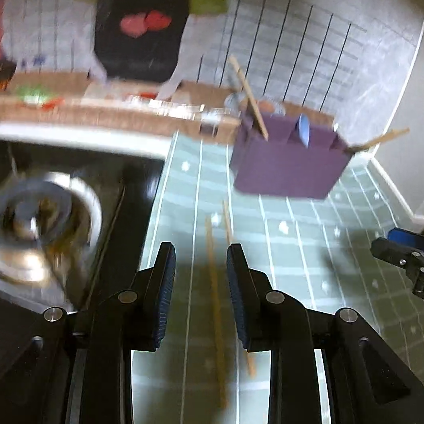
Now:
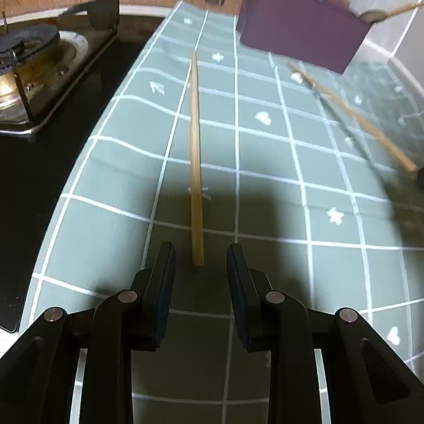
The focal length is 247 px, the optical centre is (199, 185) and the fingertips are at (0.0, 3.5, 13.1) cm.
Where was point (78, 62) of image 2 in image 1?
[97, 235]
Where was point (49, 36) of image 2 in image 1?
[67, 207]
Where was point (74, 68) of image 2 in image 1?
[96, 243]
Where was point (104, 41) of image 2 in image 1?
[116, 203]
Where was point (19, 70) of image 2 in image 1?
[47, 247]
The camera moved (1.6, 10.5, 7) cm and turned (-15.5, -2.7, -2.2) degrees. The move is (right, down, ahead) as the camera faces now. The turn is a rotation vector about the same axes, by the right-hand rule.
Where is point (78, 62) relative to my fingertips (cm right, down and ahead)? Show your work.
In image 1: (97, 235)
Lens distortion: too large to triangulate
Depth by eye ≈ 20.5 cm
Right of the camera ≈ -12.2 cm
Down from the camera ≈ -12.3 cm
Offset = (right, down, depth) - fingertips = (-12.2, -12.3, 20.5) - (0.0, 3.5, 13.1) = (-12.2, -15.8, 7.4) cm
Is that point where the fingertips would close? no
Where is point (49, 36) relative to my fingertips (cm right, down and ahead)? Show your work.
In image 1: (67, 207)
Lens distortion: too large to triangulate
Depth by eye ≈ 18.9 cm
Right of the camera ≈ -15.7 cm
Down from the camera ≈ -15.6 cm
Offset = (right, down, depth) - fingertips = (-15.7, -15.6, 18.9) - (0.0, 3.5, 13.1) = (-15.7, -19.1, 5.8) cm
Is that point where the fingertips would close? no
